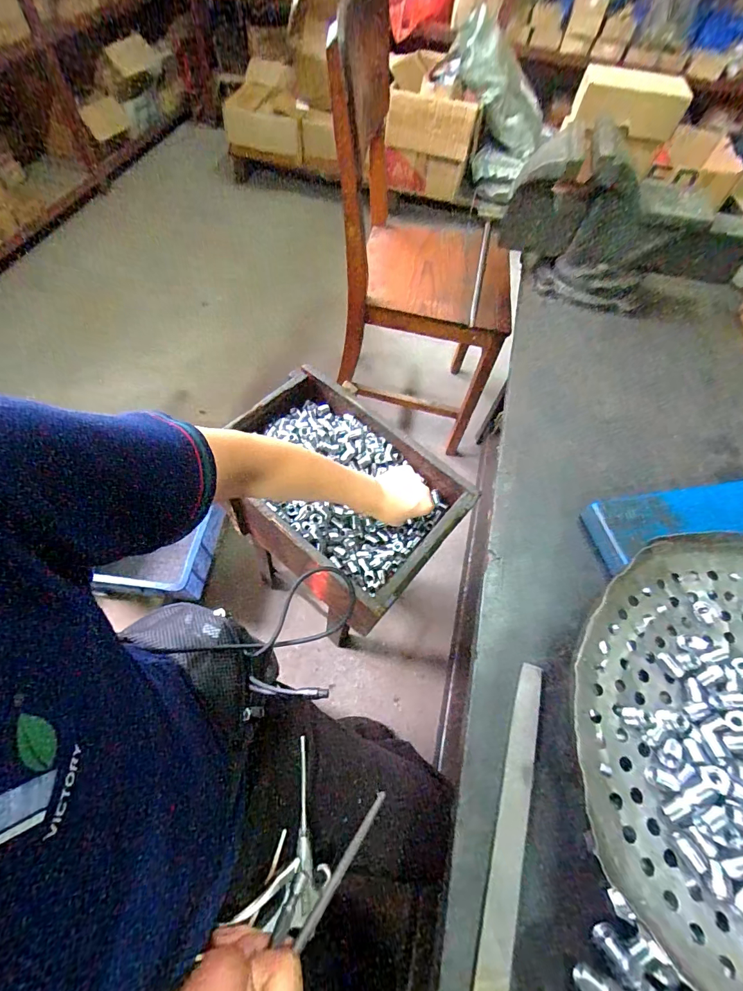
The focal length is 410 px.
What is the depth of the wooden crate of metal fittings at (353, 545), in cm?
61.2
